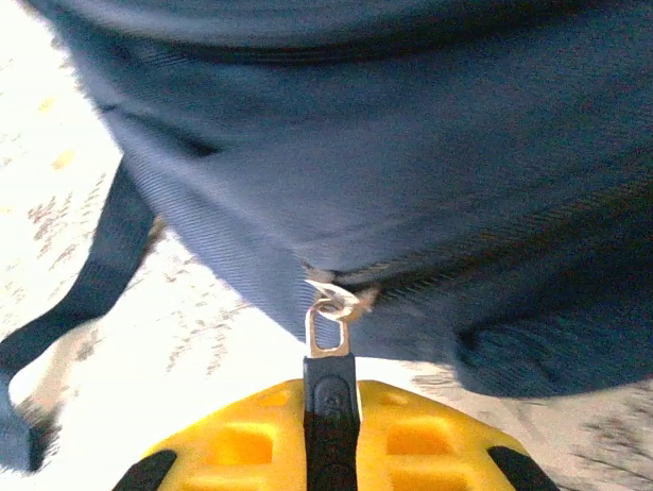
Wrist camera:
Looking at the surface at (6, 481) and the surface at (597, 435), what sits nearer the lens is the surface at (597, 435).
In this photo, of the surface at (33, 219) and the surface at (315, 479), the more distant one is the surface at (33, 219).
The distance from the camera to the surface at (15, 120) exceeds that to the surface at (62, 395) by 9.4 cm.
